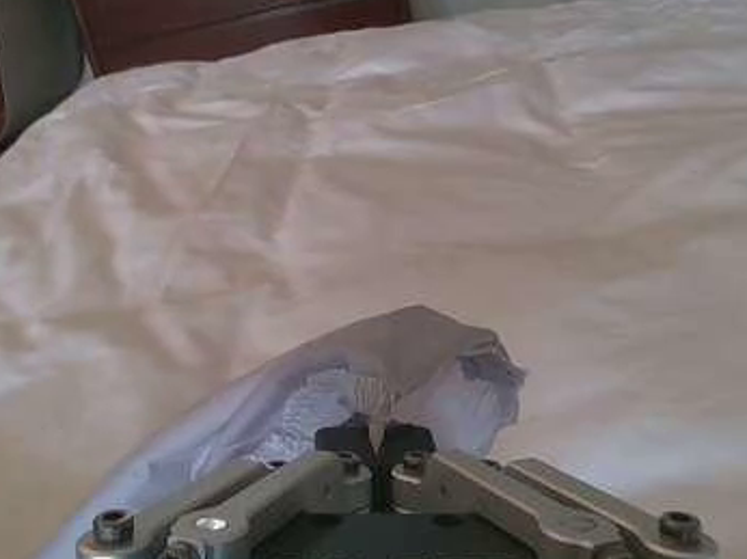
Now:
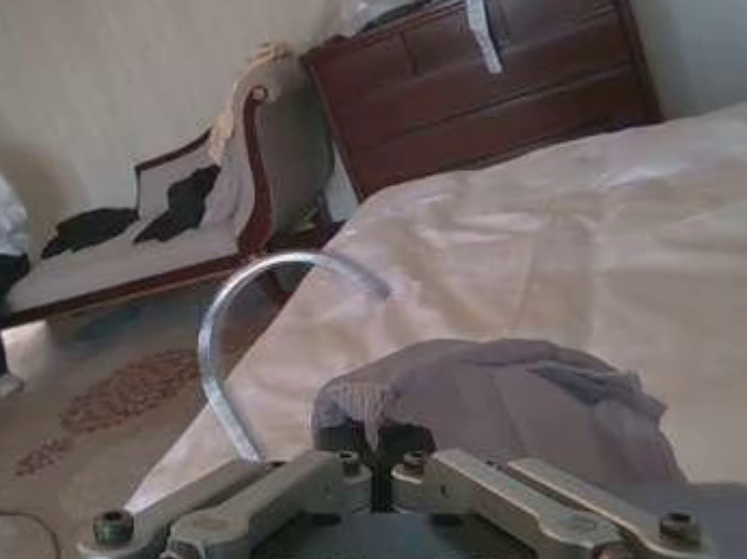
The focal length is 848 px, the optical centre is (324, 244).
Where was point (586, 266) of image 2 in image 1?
[295, 151]
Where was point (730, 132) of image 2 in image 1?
[463, 35]
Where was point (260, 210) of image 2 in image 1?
out of view
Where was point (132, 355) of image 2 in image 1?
out of view
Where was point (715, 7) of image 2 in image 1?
out of view
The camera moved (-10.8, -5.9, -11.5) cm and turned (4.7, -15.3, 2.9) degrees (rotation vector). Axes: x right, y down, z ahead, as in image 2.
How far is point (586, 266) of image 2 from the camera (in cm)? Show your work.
In image 1: (295, 151)
Lens distortion: small
Corrected for the turn = (295, 151) rotated by (-4.7, 15.3, -2.9) degrees = (522, 216)
Parallax in x = 522 - 586 = -64 px
Pixels from centre = 522 - 324 = 198 px
Depth = (focal length * move right - pixels from centre * move ahead) / parallax = (848 * (-10.8) - 198 * (-11.5)) / (-64) = (-9158.4 - (-2277)) / (-64) = -6881.4 / (-64) = 107.5 cm
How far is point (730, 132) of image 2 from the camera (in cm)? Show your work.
In image 1: (463, 35)
Lens distortion: small
Corrected for the turn = (463, 35) rotated by (-4.7, 15.3, -2.9) degrees = (697, 81)
Parallax in y = 81 - 132 = -51 px
Pixels from centre = 81 - 244 = -163 px
Depth = (focal length * move down - pixels from centre * move ahead) / parallax = (848 * (-5.9) - (-163) * (-11.5)) / (-51) = (-5003.2 - 1874.5) / (-51) = -6877.7 / (-51) = 134.9 cm
